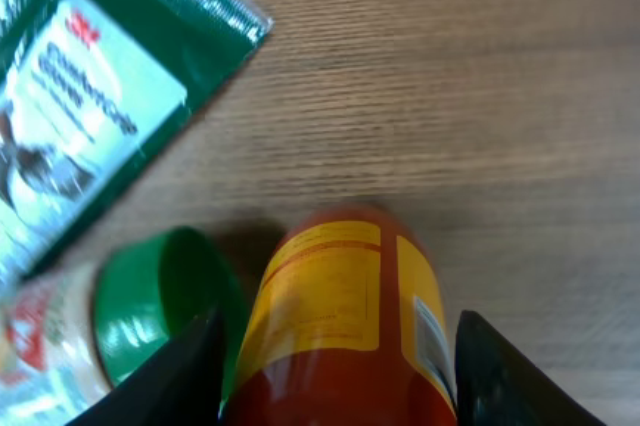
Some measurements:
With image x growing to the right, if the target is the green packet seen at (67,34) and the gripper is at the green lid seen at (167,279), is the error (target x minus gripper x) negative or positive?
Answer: negative
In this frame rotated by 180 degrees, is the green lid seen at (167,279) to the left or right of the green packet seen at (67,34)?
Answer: left
